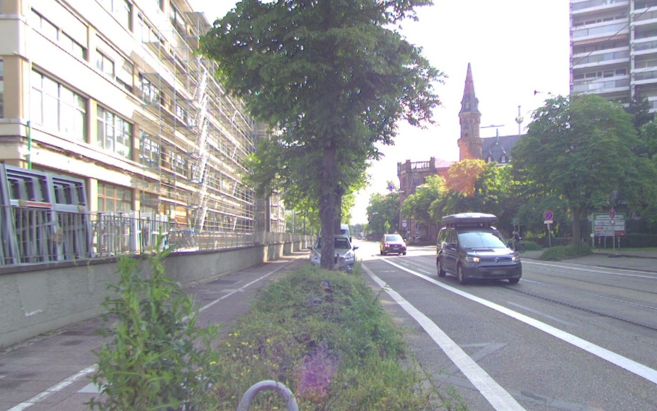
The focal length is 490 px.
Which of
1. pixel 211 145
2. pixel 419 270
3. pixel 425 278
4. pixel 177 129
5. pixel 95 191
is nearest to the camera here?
pixel 425 278

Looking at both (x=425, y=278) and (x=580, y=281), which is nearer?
(x=580, y=281)

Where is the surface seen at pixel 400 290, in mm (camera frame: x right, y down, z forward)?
(2102, 2385, 14117)

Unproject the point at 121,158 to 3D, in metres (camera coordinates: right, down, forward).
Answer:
(-13.60, -2.92, 33.28)

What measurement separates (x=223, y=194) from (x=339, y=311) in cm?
4707

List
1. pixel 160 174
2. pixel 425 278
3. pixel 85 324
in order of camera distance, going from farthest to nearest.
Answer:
pixel 160 174 > pixel 425 278 > pixel 85 324

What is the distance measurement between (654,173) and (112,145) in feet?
111

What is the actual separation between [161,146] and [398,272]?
22.0 meters

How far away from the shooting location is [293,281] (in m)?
7.96

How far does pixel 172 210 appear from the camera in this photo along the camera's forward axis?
3896 cm

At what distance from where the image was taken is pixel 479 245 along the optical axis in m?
16.2

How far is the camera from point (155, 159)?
108 ft

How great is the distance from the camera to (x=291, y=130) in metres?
11.7

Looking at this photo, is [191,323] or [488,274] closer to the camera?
[191,323]

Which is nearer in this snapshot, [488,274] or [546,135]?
[488,274]

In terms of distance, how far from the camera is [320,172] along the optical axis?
1212 cm

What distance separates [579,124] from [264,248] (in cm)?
2055

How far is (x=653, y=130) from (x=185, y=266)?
3940 cm

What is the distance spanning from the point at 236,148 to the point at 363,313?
54.9m

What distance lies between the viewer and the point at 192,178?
147ft

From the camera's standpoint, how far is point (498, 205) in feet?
189

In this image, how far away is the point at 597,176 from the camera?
29.6 metres

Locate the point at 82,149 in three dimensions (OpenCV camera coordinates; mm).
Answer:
(-12824, -2776, 26538)
